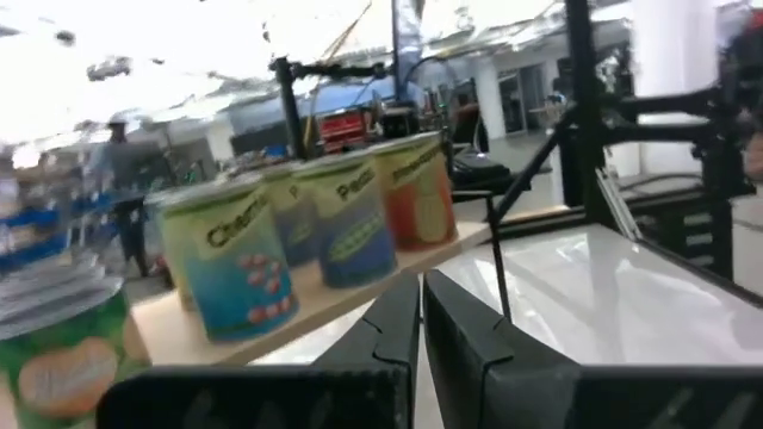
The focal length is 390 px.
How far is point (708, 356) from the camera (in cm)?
34.7
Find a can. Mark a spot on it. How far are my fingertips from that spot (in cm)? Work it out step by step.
Where the fingertips would meet: pixel (420, 285), depth ≈ 11.0 cm
Can: pixel (337, 178), depth ≈ 27.9 cm
Forward = object depth − fingertip depth = 27.9 − 11.0 = 16.9 cm
Right of the fingertips ≈ -4.4 cm
Down from the fingertips ≈ -4.8 cm
Total distance = √(forward² + right² + down²) = √(16.9² + (-4.4)² + (-4.8)²) = 18.1 cm
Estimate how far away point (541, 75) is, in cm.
381.8
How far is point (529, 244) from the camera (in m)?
0.711
